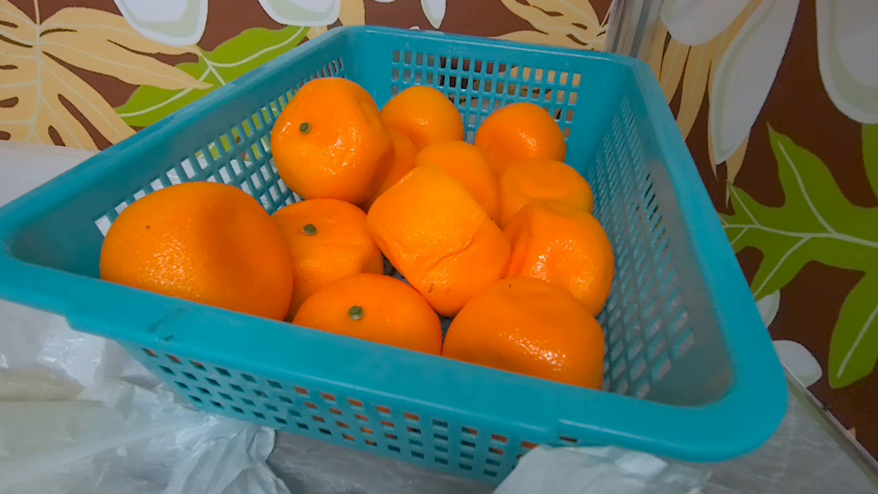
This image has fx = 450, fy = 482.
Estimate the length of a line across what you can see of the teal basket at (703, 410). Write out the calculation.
True span ~ 26.2 cm
Edges: (8, 203), (751, 292)
Apparent span = sqrt((751 - 8)**2 + (292 - 203)**2) = 748 px
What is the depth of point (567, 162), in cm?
39.4
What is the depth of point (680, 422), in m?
0.111
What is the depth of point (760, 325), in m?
0.135
